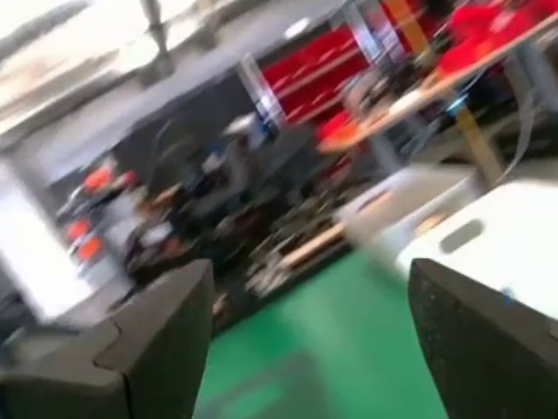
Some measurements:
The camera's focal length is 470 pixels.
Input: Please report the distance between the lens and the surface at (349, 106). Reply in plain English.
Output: The surface at (349, 106) lies at roughly 2.70 meters from the camera.
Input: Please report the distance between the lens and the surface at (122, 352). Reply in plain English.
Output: The surface at (122, 352) lies at roughly 0.06 meters from the camera.
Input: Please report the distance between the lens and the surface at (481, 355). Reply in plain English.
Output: The surface at (481, 355) lies at roughly 0.08 meters from the camera.
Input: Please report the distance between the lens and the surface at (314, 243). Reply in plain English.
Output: The surface at (314, 243) lies at roughly 0.84 meters from the camera.
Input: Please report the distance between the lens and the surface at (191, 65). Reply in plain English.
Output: The surface at (191, 65) lies at roughly 4.12 meters from the camera.
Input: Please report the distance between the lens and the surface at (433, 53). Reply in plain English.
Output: The surface at (433, 53) lies at roughly 2.76 meters from the camera.
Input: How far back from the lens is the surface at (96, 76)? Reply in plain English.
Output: The surface at (96, 76) is at a depth of 3.95 meters.
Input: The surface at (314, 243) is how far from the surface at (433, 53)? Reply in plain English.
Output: The surface at (433, 53) and the surface at (314, 243) sit about 2.32 meters from each other.
